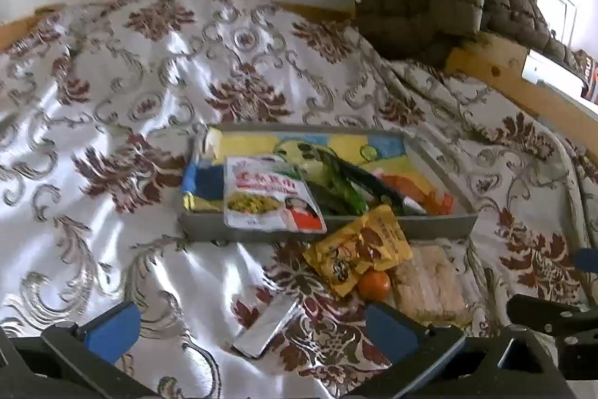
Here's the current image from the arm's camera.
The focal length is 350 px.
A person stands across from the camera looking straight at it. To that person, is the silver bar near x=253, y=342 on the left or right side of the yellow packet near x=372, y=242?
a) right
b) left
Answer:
a
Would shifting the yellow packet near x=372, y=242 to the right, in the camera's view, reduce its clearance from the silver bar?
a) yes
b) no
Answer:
b
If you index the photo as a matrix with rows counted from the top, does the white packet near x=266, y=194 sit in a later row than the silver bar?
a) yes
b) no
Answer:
b
